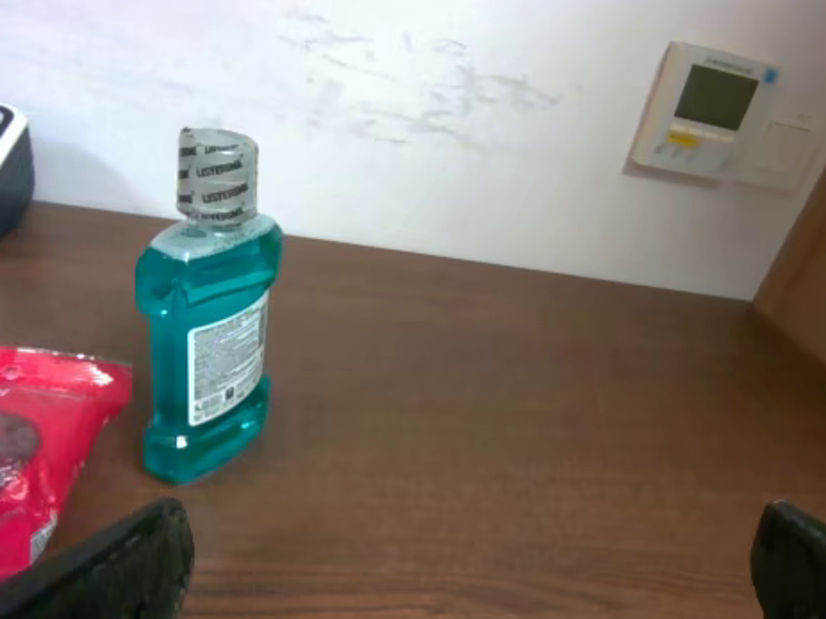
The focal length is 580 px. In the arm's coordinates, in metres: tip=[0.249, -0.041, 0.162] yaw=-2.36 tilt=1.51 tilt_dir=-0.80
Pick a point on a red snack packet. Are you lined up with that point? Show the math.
Red snack packet: pixel (8, 407)
Spot straight below the gripper: below the picture
Offset right in the picture: about -0.192 m
Offset up in the picture: about 0.148 m
Picture right, in the arm's axes = (cos(yaw), sin(yaw)) = (cos(-2.36), sin(-2.36)) = (-0.710, -0.704)
Picture up, in the arm's axes = (-sin(yaw), cos(yaw)) = (0.704, -0.710)
Move = offset right * picture right + offset up * picture up = -0.192 * (-0.710, -0.704) + 0.148 * (0.704, -0.710) = (0.241, 0.030) m
Goal = tip + move = (0.249, -0.041) + (0.241, 0.030) = (0.490, -0.011) m
Length of the move = sqrt(0.241^2 + 0.030^2) = 0.243 m
Lined up (within 0.02 m)? 0.243 >= 0.02, so no
